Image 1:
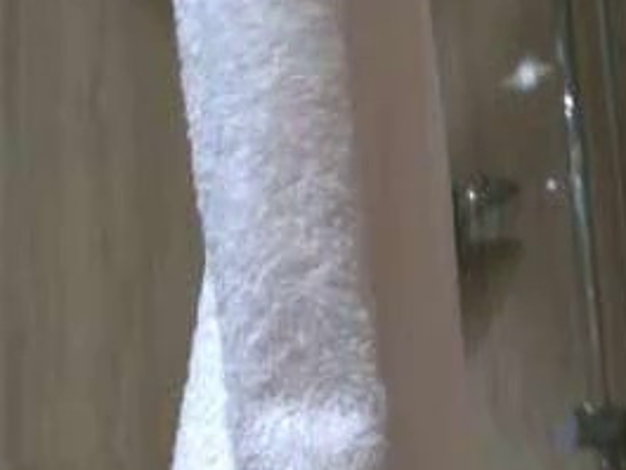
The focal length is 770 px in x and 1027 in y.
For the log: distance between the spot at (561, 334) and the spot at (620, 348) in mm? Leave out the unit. 114
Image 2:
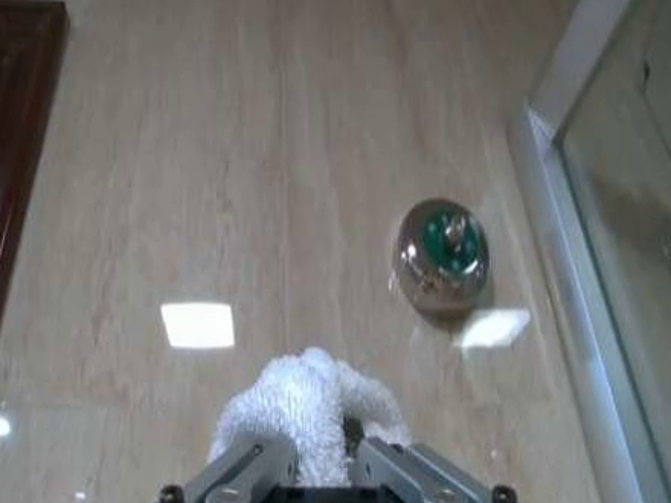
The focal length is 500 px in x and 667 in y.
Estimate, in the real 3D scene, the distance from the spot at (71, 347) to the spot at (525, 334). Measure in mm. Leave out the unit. 404
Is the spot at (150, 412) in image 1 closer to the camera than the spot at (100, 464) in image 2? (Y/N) N
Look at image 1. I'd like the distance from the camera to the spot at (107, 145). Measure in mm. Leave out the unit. 1130
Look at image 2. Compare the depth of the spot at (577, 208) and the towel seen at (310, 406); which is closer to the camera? towel seen at (310, 406)
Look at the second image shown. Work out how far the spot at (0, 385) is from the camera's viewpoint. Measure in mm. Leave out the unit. 378
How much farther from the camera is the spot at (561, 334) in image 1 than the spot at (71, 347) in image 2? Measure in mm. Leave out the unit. 701
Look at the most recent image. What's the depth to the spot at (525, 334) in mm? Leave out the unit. 470
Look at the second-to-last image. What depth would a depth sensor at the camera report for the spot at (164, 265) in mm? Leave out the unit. 1131
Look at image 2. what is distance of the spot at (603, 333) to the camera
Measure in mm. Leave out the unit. 448
